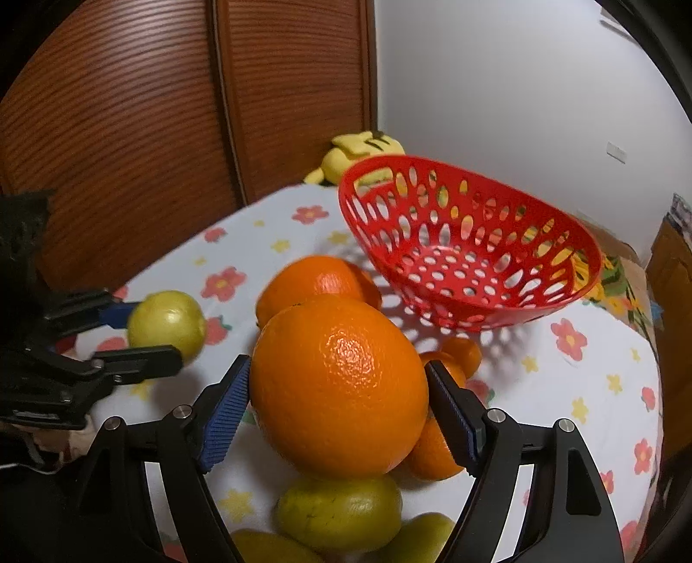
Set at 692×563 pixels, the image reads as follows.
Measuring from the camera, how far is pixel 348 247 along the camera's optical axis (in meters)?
0.318

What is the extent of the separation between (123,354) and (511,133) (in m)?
2.113

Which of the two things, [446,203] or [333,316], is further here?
[446,203]

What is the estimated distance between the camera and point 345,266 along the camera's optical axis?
18.3 cm

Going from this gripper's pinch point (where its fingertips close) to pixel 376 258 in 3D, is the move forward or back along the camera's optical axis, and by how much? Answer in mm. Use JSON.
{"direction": "forward", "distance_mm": 40}

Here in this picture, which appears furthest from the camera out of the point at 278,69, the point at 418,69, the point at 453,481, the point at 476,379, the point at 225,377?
the point at 418,69

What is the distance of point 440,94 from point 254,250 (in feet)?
6.461

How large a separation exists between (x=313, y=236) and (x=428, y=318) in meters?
0.187

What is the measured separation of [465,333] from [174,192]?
0.785 meters

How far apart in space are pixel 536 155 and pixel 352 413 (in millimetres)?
2077

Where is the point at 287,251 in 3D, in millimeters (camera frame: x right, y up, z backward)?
(-62, 42, -317)

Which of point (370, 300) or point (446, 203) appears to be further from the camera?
point (446, 203)

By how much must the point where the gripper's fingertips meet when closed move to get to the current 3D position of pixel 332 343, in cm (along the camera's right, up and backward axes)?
(-0.3, 1.7, 3.9)

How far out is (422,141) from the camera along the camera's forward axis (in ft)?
5.966

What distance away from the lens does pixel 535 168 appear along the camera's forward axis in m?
1.373

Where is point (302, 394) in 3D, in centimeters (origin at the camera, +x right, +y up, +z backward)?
(-1.2, -3.6, -8.4)

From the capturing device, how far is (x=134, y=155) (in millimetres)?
478

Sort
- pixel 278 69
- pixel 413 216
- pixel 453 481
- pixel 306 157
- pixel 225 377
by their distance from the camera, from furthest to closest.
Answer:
1. pixel 306 157
2. pixel 278 69
3. pixel 413 216
4. pixel 453 481
5. pixel 225 377

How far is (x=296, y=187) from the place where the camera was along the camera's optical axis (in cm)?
45.6

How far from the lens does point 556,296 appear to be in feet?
0.568

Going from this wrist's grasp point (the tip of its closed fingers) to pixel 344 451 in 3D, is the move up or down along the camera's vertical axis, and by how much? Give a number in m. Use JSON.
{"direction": "down", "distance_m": 0.019}

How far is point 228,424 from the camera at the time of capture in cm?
8.0

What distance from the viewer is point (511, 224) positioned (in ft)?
0.855

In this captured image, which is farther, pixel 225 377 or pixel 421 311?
pixel 421 311

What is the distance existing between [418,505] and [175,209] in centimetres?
84.1

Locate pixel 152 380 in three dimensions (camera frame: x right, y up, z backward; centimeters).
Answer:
(-17.2, -8.6, -19.1)

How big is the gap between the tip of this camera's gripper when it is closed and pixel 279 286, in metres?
0.071
